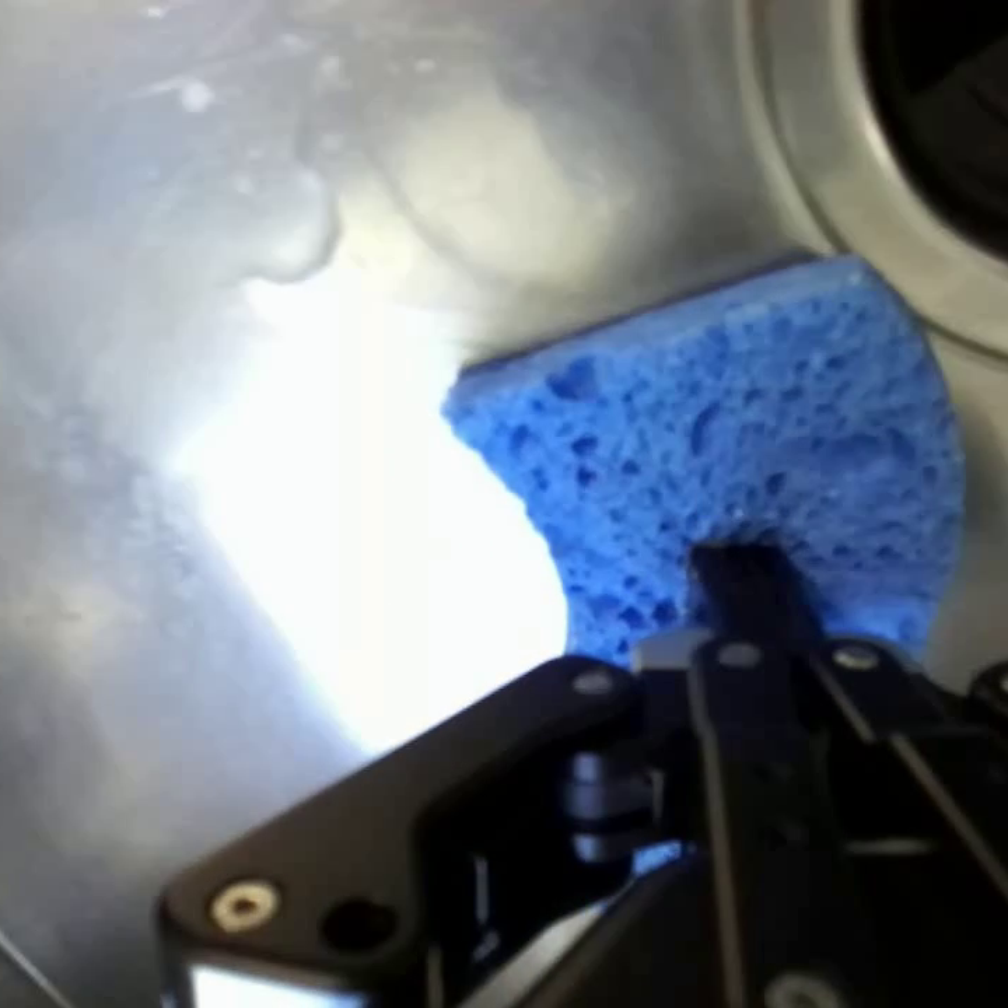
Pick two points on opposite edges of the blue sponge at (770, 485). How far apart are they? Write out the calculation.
Actual size ≈ 6.5 cm
Edges: (551, 558), (955, 425)
Size in the image = sqrt((955 - 551)^2 + (558 - 425)^2) = 425 px
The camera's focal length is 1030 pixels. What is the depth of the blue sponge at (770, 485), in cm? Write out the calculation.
Depth = focal length * actual size / size in the image = 1030 * 6.5 / 425 = 15.8 cm
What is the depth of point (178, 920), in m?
0.082
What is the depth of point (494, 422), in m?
0.155
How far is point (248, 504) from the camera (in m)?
0.185
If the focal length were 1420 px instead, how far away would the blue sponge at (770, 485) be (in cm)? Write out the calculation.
Depth = focal length * actual size / size in the image = 1420 * 6.5 / 425 = 21.7 cm
